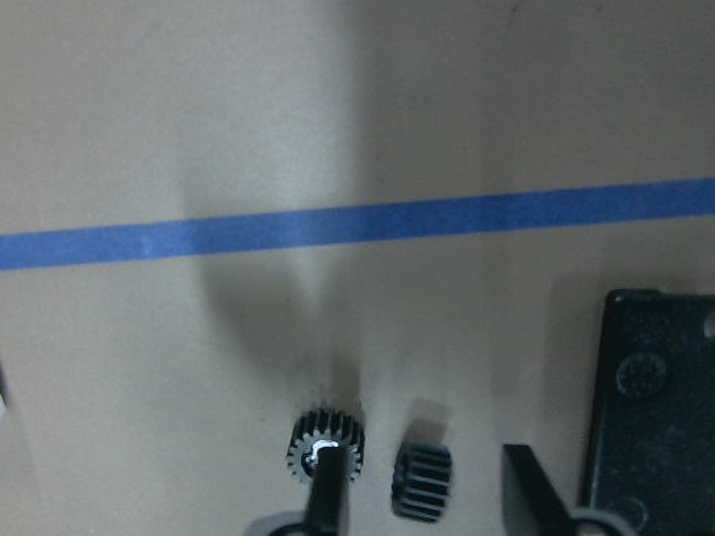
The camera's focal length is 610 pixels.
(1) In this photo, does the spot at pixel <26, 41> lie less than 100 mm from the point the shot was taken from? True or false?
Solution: False
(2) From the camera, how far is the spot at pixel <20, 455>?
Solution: From the lens, the spot at pixel <20, 455> is about 185 mm away.
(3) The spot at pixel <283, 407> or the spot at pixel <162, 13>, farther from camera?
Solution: Checking the spot at pixel <283, 407> against the spot at pixel <162, 13>, the farther from the camera turns out to be the spot at pixel <283, 407>.
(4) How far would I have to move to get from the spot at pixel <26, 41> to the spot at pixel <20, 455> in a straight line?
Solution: A straight line from the spot at pixel <26, 41> to the spot at pixel <20, 455> would be 118 mm long.
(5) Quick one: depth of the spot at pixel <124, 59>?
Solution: The depth of the spot at pixel <124, 59> is 151 mm.
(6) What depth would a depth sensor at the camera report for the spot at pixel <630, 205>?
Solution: The distance from the camera to the spot at pixel <630, 205> is 157 mm.
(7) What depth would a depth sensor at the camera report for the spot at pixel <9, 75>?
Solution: Looking through the camera, the spot at pixel <9, 75> is about 153 mm away.
